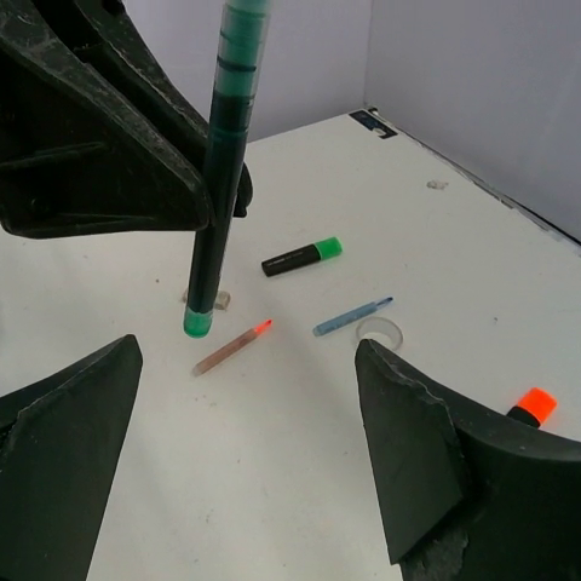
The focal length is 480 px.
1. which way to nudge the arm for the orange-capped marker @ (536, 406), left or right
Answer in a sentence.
To bring the tool in line with the orange-capped marker @ (536, 406), nudge it right.
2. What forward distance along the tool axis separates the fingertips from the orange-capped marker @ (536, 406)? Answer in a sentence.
Projected onto the approach axis, the distance from the fingertips to the orange-capped marker @ (536, 406) comes to 4.8 in.
